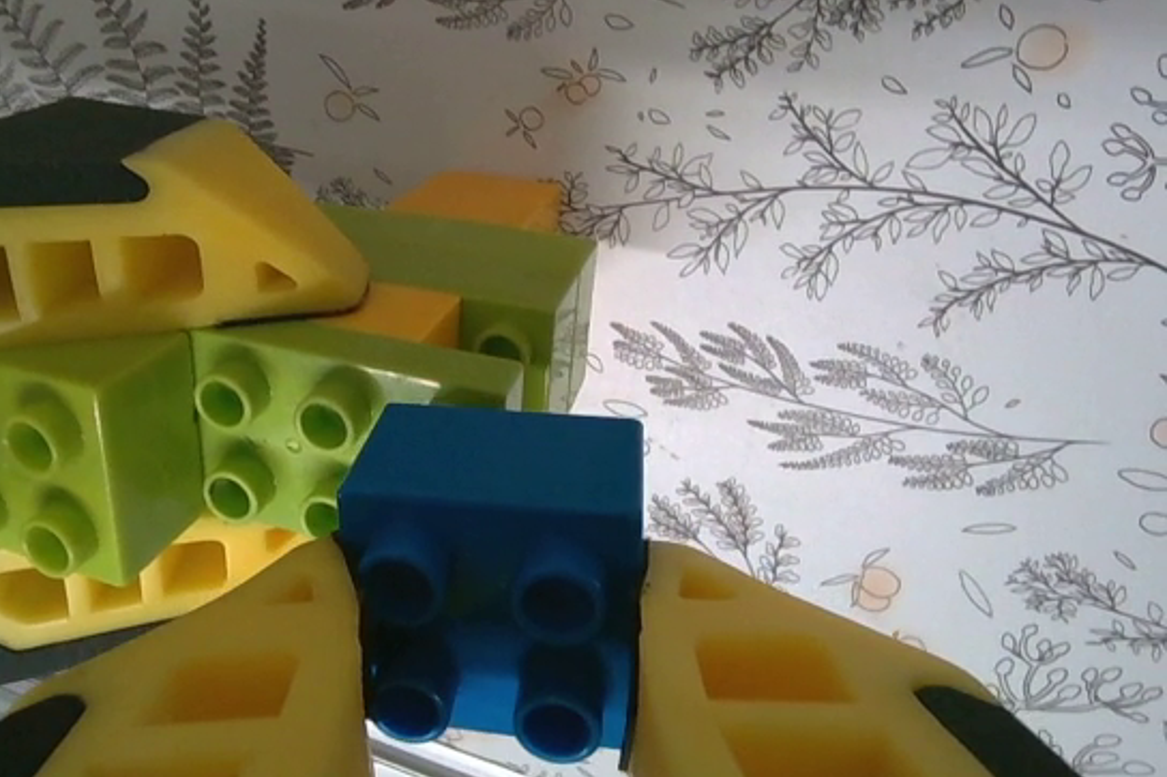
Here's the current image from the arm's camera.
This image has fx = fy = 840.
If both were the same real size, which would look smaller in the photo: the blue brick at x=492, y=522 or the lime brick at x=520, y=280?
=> The lime brick
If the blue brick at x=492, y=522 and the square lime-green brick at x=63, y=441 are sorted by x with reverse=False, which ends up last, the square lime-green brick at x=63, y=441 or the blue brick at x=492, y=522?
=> The blue brick
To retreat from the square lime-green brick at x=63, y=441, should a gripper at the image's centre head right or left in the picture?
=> Right
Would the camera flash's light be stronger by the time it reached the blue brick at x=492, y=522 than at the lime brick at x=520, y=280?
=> Yes
